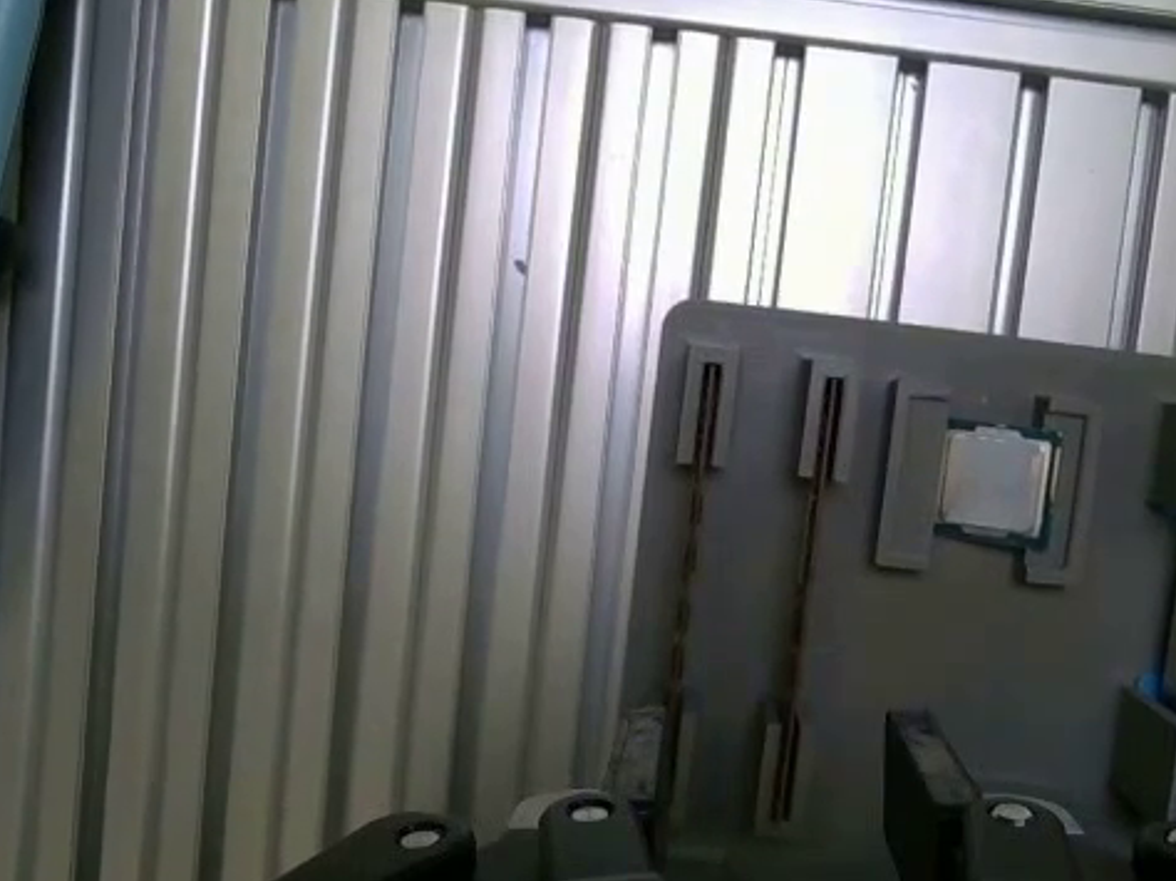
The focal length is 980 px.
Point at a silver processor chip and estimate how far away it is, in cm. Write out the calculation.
Location: (996, 467)
Opposite edges: (989, 536), (1002, 428)
Apparent size = √((1002 - 989)² + (536 - 428)²) = 109 px
Real size ≈ 3.3 cm
Depth = focal length × real size / apparent size = 980 × 3.3 / 109 = 29.7 cm
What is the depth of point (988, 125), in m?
0.31
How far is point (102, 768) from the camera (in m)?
0.32
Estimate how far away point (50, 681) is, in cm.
31.5
